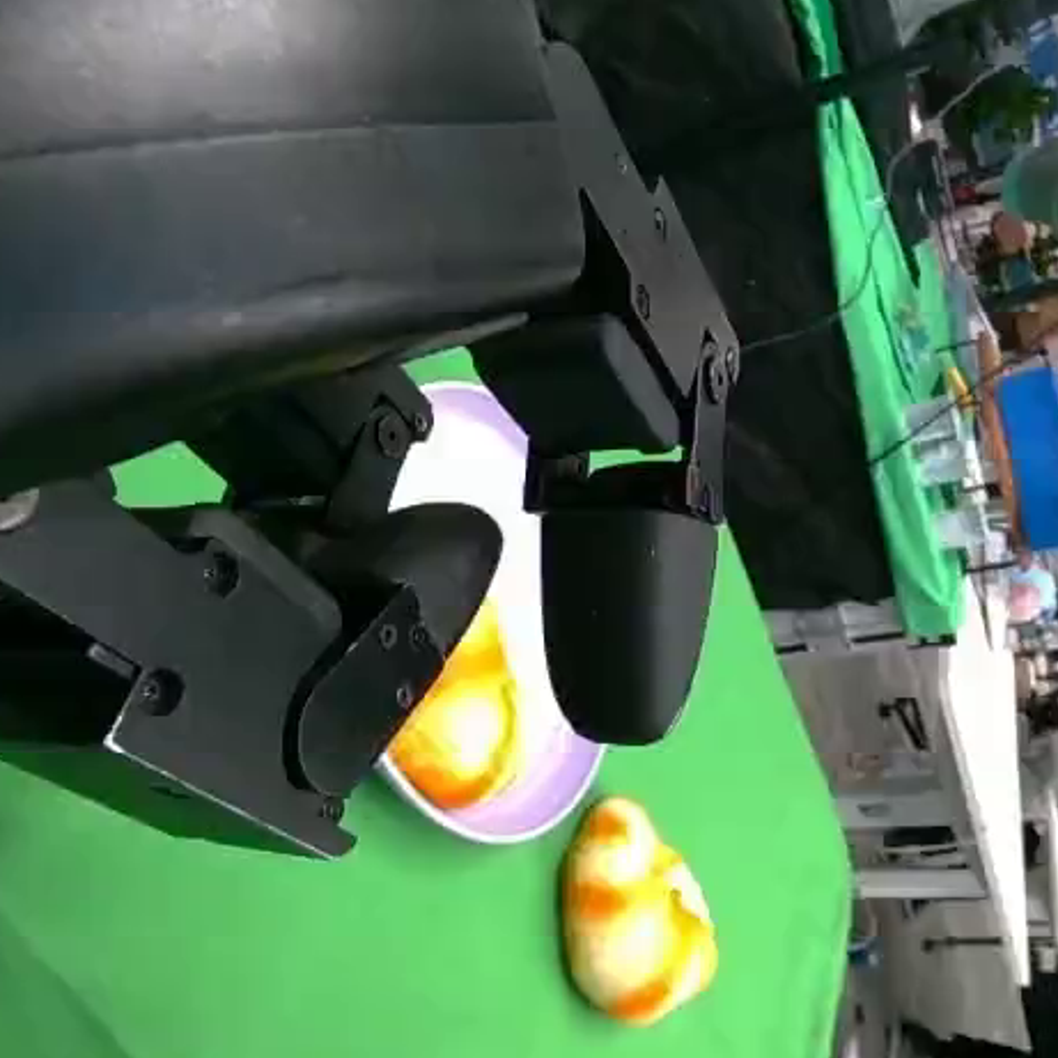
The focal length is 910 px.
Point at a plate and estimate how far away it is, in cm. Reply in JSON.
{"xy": [545, 786], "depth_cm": 40.6}
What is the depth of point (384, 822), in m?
0.335
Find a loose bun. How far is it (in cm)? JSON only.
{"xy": [636, 912], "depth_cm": 41.3}
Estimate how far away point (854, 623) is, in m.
1.130
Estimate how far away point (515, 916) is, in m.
0.390
